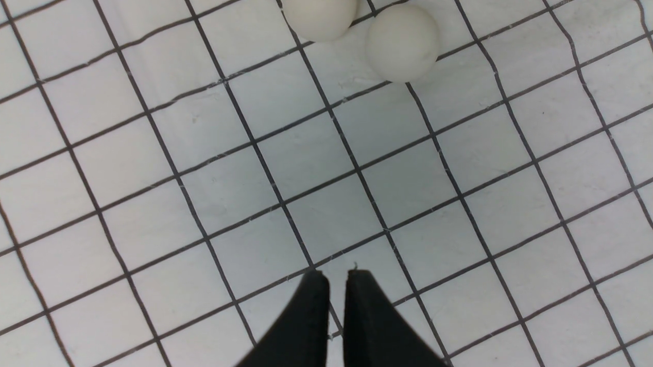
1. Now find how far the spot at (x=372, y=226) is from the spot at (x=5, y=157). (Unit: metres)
0.206 metres
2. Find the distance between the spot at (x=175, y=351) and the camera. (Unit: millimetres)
255 millimetres
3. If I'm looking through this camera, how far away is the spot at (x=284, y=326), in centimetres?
8.6 centimetres
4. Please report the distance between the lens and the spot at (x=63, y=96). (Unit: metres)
0.261 metres
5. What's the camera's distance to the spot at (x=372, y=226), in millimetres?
263 millimetres
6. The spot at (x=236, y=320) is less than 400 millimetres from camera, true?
yes
